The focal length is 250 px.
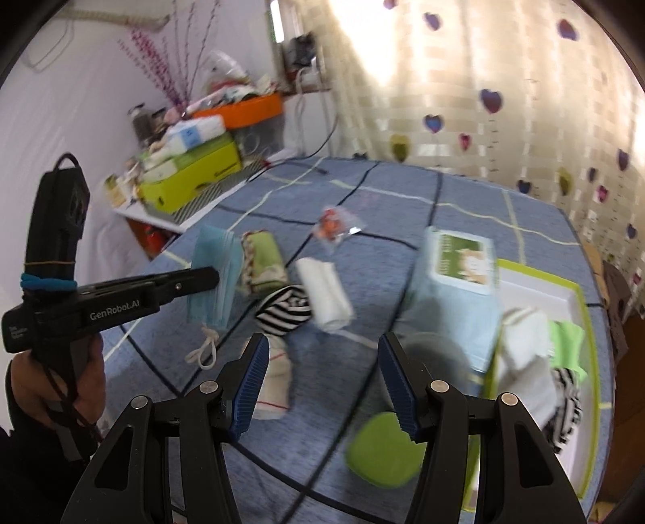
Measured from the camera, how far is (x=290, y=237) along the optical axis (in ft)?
1.276

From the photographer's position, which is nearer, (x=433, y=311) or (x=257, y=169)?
(x=433, y=311)

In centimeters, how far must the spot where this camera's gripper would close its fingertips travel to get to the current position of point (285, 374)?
9.2

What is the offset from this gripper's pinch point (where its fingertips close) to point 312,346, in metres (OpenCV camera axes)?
(-0.010, 0.039, 0.119)

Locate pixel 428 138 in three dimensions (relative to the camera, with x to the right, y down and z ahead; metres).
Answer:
(0.253, -0.320, 0.483)

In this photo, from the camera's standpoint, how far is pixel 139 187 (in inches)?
25.43

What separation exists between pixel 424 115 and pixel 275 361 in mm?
581

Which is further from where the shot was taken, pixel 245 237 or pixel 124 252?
pixel 124 252

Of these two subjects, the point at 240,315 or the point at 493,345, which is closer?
the point at 493,345

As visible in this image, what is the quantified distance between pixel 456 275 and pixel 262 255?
9.09 inches

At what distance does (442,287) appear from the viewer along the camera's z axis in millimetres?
194

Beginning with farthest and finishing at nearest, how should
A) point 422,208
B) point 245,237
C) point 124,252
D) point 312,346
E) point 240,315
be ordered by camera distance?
point 124,252
point 422,208
point 245,237
point 240,315
point 312,346

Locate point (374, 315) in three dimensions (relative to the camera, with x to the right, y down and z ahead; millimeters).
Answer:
(58, 46, 265)

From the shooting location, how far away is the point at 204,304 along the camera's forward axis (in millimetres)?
188

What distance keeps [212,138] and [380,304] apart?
0.600 metres

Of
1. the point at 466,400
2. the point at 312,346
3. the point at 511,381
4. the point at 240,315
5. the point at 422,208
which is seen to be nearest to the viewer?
the point at 466,400

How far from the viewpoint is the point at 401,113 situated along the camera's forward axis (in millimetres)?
483

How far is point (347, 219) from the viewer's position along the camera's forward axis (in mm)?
358

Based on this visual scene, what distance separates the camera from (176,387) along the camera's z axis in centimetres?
22.4

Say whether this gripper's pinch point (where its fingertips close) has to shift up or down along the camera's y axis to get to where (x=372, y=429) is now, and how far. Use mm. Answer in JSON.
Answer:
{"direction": "down", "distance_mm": 64}

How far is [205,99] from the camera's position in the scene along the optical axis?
22.70 inches

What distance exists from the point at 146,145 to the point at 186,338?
954mm

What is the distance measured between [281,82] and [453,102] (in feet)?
1.701

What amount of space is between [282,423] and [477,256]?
0.818ft

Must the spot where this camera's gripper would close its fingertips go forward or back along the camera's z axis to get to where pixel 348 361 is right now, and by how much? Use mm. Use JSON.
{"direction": "forward", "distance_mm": 102}

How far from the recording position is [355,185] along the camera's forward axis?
488 mm

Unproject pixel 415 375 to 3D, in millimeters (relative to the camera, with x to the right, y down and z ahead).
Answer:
(35, 38, 82)
